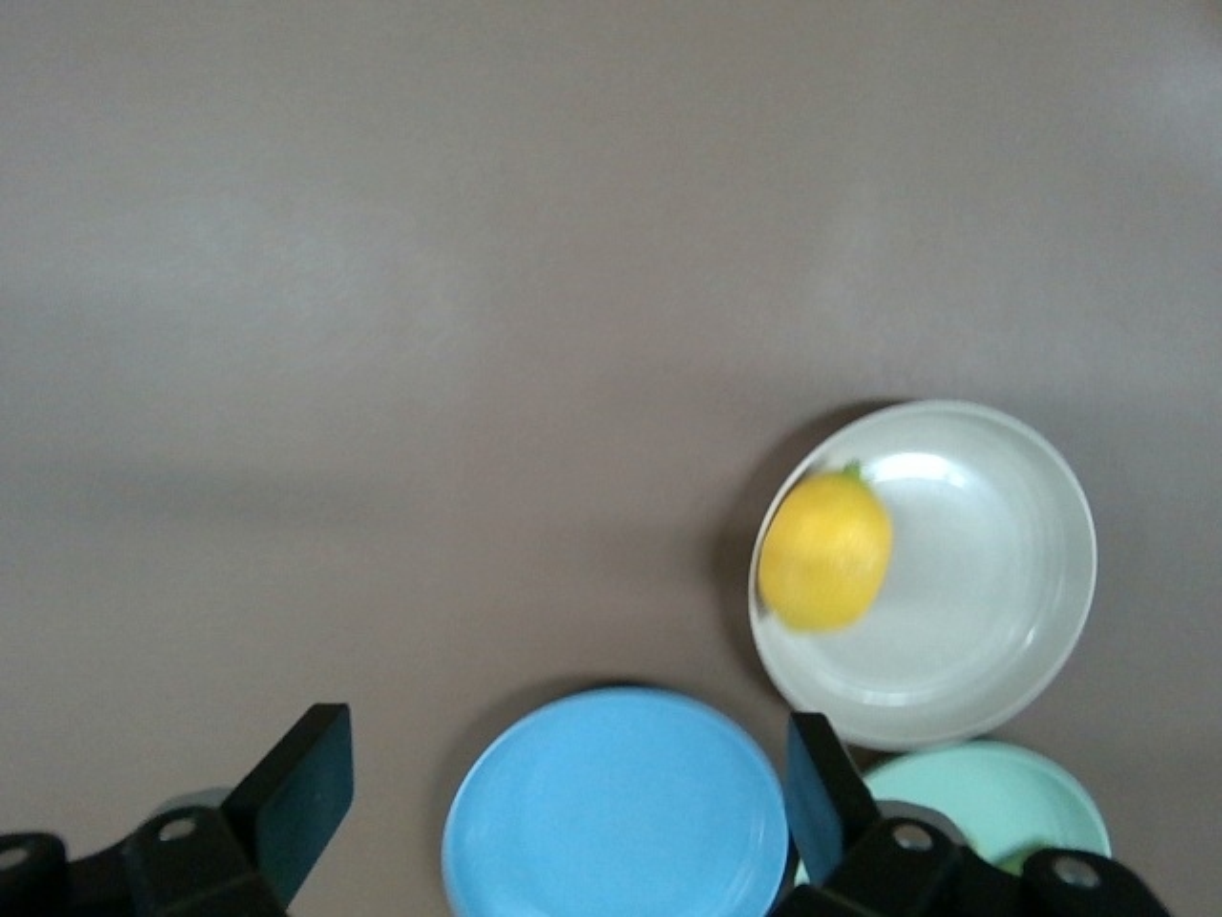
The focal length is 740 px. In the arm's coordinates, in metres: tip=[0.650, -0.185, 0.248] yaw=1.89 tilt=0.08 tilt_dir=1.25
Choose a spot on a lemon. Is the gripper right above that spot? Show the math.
Lemon: pixel (825, 551)
Where the gripper would land: (569, 516)
Offset right in the image ~ 0.127 m
Offset up in the image ~ -0.008 m
Image right, in the arm's axes = (cos(yaw), sin(yaw)) = (cos(1.89), sin(1.89)) = (-0.314, 0.949)
Image up, in the arm's axes = (-sin(yaw), cos(yaw)) = (-0.949, -0.314)
Move = offset right * image right + offset up * image up = 0.127 * (-0.314, 0.949) + (-0.008) * (-0.949, -0.314) = (-0.032, 0.123) m
Target = tip + move = (0.650, -0.185) + (-0.032, 0.123) = (0.618, -0.062) m
Distance to move = sqrt((-0.032)**2 + 0.123**2) = 0.127 m
Lined up (within 0.02 m)? 0.127 >= 0.02, so no
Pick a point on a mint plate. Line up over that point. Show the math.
Mint plate: pixel (993, 791)
Where the gripper would land: (569, 516)
Offset right in the image ~ 0.259 m
Offset up in the image ~ -0.181 m
Image right, in the arm's axes = (cos(yaw), sin(yaw)) = (cos(1.89), sin(1.89)) = (-0.314, 0.949)
Image up, in the arm's axes = (-sin(yaw), cos(yaw)) = (-0.949, -0.314)
Move = offset right * image right + offset up * image up = 0.259 * (-0.314, 0.949) + (-0.181) * (-0.949, -0.314) = (0.090, 0.303) m
Target = tip + move = (0.650, -0.185) + (0.090, 0.303) = (0.740, 0.118) m
Distance to move = sqrt(0.090**2 + 0.303**2) = 0.316 m
Lined up before the move (within 0.02 m)? 0.316 >= 0.02, so no
